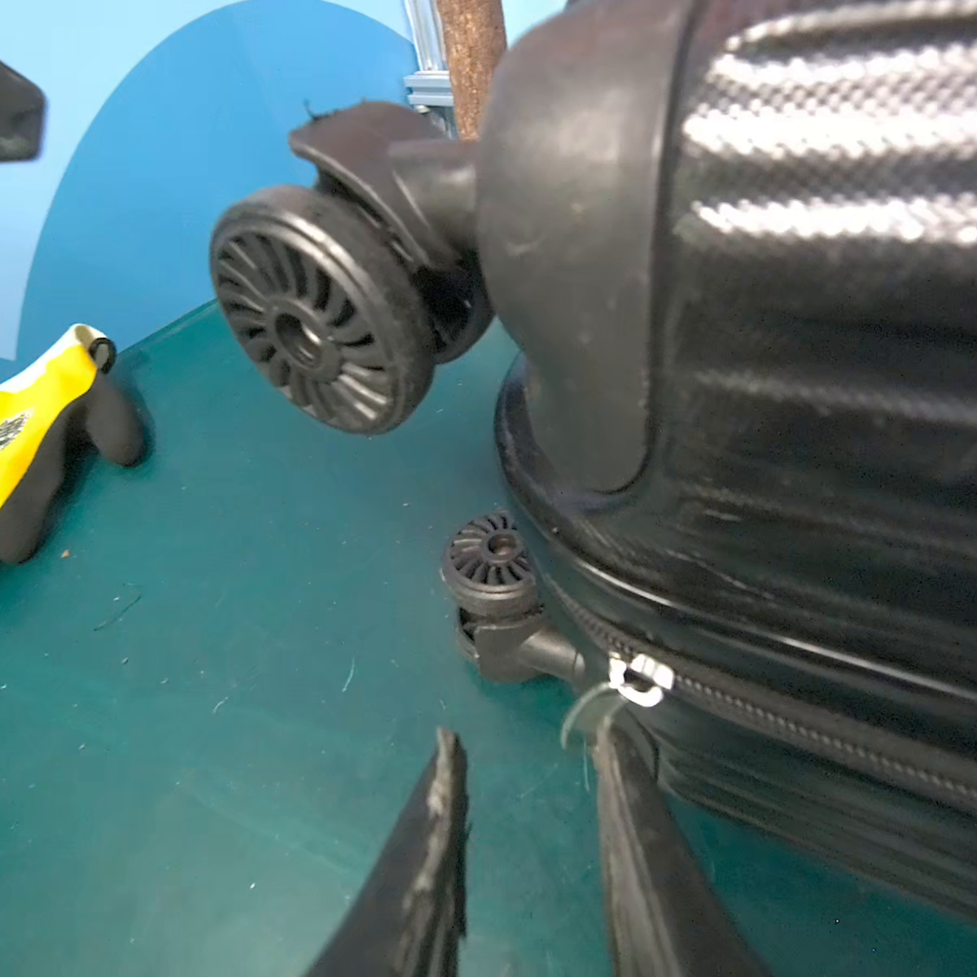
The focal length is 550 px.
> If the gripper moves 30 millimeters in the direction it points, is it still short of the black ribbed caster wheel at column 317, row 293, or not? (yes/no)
Yes
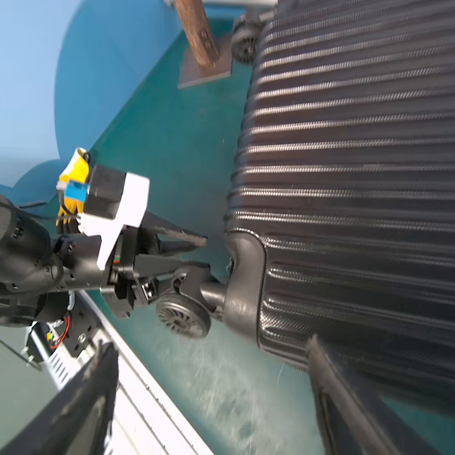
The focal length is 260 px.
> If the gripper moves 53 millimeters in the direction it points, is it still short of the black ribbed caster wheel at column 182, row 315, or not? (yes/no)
Yes
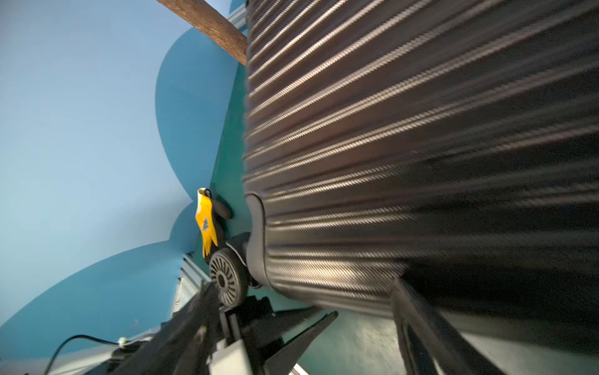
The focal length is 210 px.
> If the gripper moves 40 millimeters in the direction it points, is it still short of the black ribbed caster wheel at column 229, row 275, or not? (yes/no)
Yes
